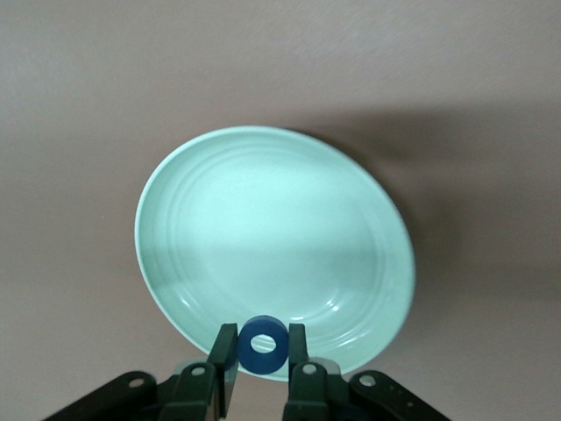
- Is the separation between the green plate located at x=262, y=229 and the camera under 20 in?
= Yes
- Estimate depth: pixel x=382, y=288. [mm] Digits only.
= 231
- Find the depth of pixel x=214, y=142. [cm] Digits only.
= 21.1
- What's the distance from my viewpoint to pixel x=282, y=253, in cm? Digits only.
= 24.9
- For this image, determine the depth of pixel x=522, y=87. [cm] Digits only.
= 17.8
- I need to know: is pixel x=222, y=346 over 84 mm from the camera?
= Yes
